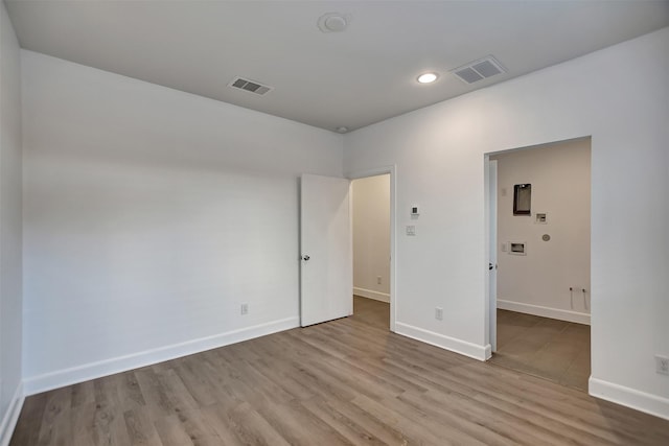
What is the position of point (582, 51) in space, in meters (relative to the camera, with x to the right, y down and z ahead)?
(1.96, -1.35, 2.49)

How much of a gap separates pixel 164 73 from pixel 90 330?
2.37 metres

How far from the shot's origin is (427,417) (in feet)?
7.27

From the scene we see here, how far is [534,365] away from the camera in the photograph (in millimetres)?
3004

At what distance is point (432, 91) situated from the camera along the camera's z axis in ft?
10.6

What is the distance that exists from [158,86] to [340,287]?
3256 mm

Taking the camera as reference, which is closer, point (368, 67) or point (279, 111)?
point (368, 67)

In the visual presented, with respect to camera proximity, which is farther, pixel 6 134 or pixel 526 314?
pixel 526 314

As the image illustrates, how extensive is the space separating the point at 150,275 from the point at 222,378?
120 centimetres

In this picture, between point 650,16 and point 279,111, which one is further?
point 279,111

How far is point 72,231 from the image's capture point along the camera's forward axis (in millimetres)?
2674

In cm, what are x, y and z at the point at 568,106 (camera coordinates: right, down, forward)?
(194, -97, 263)

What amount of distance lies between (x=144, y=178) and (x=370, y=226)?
379 cm

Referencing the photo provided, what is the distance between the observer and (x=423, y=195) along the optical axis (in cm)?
366

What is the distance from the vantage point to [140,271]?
300 cm

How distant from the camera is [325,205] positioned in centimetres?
438

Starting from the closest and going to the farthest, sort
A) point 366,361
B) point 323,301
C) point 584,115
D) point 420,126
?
point 584,115 → point 366,361 → point 420,126 → point 323,301

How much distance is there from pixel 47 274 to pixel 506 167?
562 cm

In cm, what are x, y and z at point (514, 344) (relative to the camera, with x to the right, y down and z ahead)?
(201, 135, 352)

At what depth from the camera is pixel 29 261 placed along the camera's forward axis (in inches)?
98.2

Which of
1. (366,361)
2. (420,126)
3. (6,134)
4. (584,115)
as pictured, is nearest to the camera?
(6,134)

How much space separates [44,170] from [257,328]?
2.53 metres

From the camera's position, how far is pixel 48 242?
257cm
